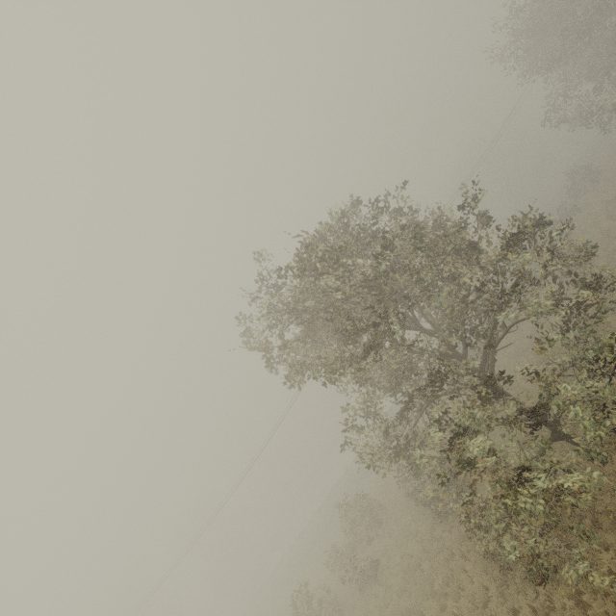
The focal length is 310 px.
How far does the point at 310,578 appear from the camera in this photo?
2894 centimetres

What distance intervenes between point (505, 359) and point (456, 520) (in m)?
12.3

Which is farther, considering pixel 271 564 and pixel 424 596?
pixel 271 564

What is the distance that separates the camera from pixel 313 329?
11.2 meters

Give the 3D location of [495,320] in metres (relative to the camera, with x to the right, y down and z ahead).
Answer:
(7.07, 0.45, 11.63)

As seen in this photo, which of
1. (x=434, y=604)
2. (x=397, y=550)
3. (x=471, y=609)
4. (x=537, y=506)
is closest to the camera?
(x=537, y=506)

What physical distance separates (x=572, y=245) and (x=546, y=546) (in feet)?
30.0

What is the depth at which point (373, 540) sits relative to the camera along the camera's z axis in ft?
74.6

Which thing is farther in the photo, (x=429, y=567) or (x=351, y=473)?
(x=351, y=473)

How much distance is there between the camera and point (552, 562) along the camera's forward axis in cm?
834

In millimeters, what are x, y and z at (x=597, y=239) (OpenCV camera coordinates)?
(21422, -5097, 22812)

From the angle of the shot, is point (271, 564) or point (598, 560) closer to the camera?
point (598, 560)

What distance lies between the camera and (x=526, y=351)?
2120 centimetres

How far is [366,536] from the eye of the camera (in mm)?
23875

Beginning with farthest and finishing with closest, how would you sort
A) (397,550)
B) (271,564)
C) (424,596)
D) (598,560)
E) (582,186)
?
(271,564) > (582,186) > (397,550) > (424,596) > (598,560)

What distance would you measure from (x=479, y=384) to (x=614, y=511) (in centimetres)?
525

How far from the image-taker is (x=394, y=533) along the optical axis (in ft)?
68.0
